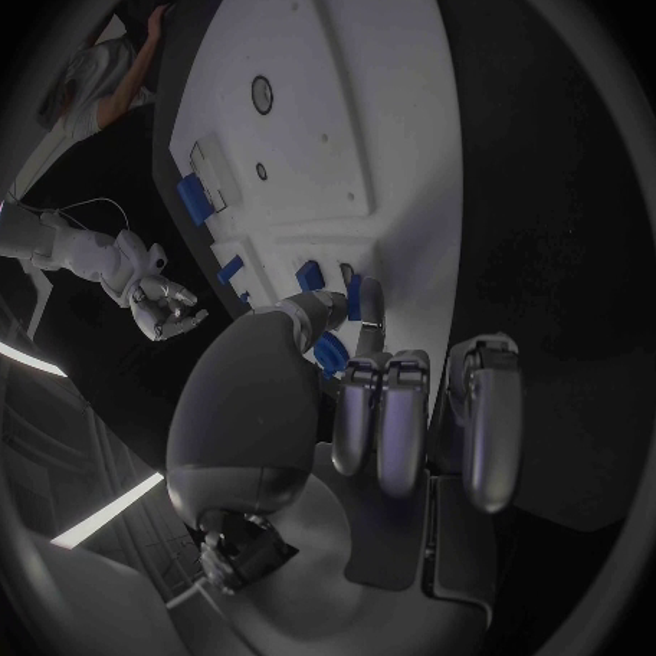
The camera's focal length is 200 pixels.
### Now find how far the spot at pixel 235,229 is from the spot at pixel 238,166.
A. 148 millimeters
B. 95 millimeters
B. 95 millimeters

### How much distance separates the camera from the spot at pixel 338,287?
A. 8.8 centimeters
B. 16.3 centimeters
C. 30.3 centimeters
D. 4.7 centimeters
B. 16.3 centimeters

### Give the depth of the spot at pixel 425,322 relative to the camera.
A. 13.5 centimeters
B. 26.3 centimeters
A. 13.5 centimeters

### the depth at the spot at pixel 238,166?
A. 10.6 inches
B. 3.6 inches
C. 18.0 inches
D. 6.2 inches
D. 6.2 inches

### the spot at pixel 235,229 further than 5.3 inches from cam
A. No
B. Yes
B. Yes

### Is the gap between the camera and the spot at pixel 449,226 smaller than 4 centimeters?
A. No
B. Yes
A. No

